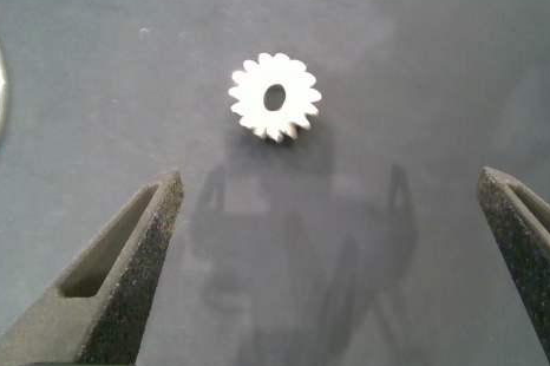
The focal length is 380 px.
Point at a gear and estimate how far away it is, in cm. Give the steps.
Position in the image: (277, 71)
Endpoints: (265, 137), (284, 54)
Size in pixels = sqrt((284 - 265)**2 + (137 - 54)**2) = 85 px
Physical size ~ 4.2 cm
Distance from the camera = focal length * physical size / size in pixels = 380 * 4.2 / 85 = 18.8 cm
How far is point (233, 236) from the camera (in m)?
0.230
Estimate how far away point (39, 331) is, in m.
0.070
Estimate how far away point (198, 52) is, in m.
0.212
